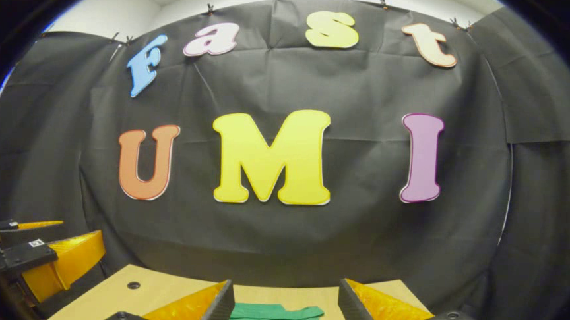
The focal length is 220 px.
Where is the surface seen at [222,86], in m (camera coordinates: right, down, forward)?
(-0.169, -0.236, 0.535)

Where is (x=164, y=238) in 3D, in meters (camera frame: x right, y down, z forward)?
(-0.382, 0.262, 0.539)

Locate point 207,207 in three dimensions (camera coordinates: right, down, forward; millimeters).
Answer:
(-210, 138, 526)

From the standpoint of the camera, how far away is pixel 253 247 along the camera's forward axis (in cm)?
52.0

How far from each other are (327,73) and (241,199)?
0.435 metres

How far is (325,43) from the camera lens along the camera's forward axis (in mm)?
499

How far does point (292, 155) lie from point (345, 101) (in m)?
0.203

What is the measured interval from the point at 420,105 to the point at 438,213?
35.5 cm

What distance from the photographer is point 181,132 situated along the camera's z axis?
1.778 feet

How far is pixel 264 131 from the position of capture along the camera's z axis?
1.705 feet

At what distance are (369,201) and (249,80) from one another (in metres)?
0.471

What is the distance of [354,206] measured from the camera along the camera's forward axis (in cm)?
49.4

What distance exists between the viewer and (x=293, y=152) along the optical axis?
501 mm

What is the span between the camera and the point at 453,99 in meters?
0.457

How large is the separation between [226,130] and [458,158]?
0.656 meters

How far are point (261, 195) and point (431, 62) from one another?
648 mm

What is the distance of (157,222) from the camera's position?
54.1cm

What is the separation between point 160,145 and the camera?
546 millimetres
